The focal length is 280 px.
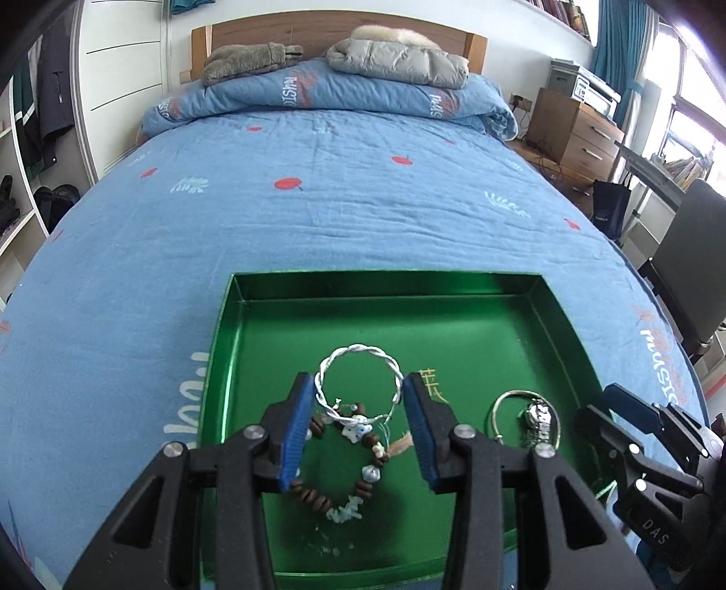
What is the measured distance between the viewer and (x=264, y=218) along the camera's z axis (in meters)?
0.317

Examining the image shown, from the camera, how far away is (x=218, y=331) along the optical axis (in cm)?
17.2

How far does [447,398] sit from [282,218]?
0.882 ft

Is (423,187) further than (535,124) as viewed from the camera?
No

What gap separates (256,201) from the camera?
1.133 feet

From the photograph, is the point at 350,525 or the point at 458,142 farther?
the point at 458,142

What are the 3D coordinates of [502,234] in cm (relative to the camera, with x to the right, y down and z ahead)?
(20.8, -10.4, 35.9)

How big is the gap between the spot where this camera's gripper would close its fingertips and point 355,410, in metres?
0.050

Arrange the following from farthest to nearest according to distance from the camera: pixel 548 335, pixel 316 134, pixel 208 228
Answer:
1. pixel 316 134
2. pixel 208 228
3. pixel 548 335

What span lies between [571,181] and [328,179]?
1.563m

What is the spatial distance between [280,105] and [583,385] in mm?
1114

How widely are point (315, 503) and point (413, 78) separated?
1.157 meters

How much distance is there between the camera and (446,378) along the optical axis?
0.651 ft

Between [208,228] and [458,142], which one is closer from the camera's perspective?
[208,228]

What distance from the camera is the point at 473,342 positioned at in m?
0.222

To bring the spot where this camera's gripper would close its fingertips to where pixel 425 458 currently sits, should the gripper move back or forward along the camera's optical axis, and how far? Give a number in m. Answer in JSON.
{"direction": "back", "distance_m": 0.056}

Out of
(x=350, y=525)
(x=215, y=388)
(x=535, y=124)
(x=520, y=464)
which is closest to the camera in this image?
(x=520, y=464)

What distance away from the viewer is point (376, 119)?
30.00 inches

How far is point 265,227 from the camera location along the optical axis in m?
0.305

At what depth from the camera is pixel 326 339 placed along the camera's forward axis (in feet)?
0.699

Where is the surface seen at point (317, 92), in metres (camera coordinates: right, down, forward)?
(-0.147, -0.753, 0.767)

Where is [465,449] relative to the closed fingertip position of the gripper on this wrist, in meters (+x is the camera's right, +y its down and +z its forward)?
(0.031, 0.007, -0.061)

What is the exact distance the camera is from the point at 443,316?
23.7cm

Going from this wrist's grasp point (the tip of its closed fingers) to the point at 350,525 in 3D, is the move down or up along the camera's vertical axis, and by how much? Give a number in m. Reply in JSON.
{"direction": "down", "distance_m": 0.095}

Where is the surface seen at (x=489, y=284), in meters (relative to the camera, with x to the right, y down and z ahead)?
(0.125, -0.020, 0.246)

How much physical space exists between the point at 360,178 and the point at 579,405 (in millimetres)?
425

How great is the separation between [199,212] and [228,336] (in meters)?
0.238
